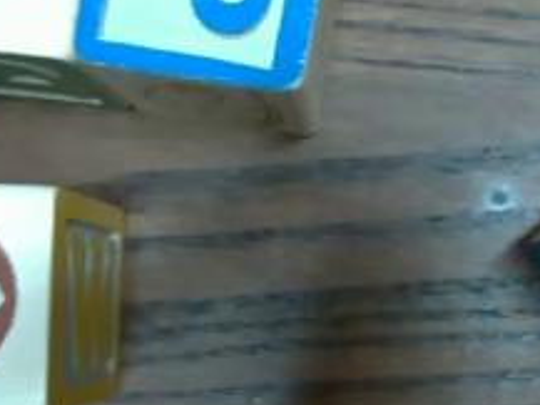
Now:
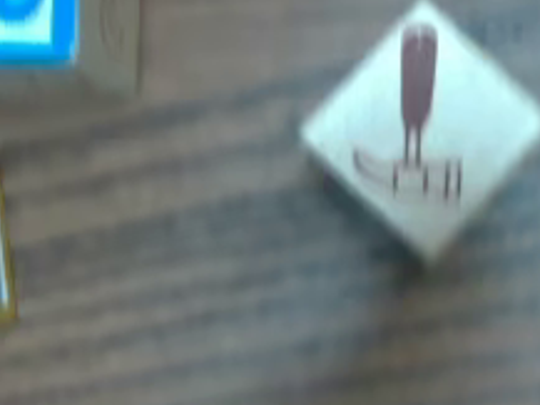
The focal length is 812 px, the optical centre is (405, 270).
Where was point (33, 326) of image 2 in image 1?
out of view
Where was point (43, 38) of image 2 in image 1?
[262, 61]
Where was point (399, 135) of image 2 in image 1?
out of view
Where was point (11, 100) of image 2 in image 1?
[153, 121]
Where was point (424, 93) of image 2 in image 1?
out of view
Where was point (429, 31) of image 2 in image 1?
out of view
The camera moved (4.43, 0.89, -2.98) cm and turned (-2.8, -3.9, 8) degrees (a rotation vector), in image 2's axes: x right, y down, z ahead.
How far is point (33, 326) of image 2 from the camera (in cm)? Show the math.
In image 1: out of view, so can't triangulate
Estimated depth ≈ 16.3 cm
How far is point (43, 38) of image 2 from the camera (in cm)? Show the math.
In image 1: (262, 61)
Lens distortion: small
Without the rotation = (262, 61) rotated by (2.8, 3.9, -8) degrees = (286, 39)
Parallax in x = 286 - 43 = 243 px
Pixels from centre = 286 - 405 = -119 px
Depth = (focal length · move right - pixels from centre · move ahead) / parallax = (812 · 4.43 - (-119) · (-2.98)) / 243 = (3597.16 - 354.62) / 243 = 3242.54 / 243 = 13.3 cm
